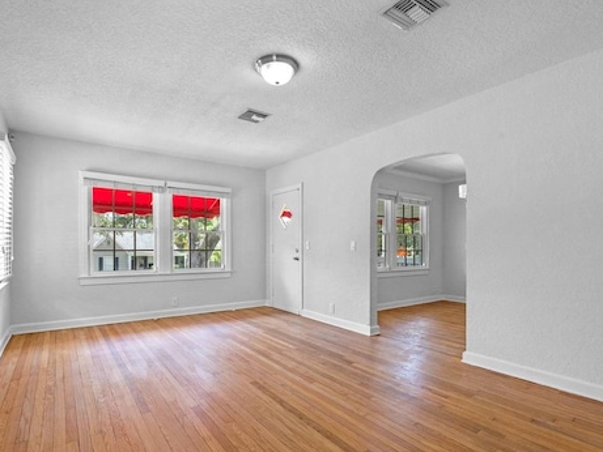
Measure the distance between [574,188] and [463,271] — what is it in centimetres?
502

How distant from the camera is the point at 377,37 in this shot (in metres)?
2.66

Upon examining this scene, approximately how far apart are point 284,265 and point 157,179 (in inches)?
101

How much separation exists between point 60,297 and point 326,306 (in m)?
3.78

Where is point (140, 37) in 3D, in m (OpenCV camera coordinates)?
(-1.17, -1.37, 2.68)

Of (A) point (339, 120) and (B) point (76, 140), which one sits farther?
(B) point (76, 140)

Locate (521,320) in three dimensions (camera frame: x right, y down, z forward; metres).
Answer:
(1.98, 0.86, 3.12)

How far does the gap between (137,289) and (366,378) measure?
13.2 ft

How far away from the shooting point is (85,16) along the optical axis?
2447 millimetres

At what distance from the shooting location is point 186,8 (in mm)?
2369

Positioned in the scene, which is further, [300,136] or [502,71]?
[300,136]

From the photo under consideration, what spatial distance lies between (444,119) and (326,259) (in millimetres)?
2569

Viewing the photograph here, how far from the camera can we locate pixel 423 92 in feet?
11.6

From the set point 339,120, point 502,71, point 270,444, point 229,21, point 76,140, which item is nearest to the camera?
point 270,444

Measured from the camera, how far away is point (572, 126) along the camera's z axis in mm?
2905

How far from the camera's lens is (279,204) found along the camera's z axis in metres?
6.64

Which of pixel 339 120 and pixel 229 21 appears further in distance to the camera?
pixel 339 120

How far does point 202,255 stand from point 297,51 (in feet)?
14.2

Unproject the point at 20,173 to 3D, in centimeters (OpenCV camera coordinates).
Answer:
(-374, -69, 483)

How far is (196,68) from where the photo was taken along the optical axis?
314cm

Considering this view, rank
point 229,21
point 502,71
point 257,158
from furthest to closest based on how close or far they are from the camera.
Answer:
point 257,158, point 502,71, point 229,21

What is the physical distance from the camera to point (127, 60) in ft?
9.85

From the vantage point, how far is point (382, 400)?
264 cm
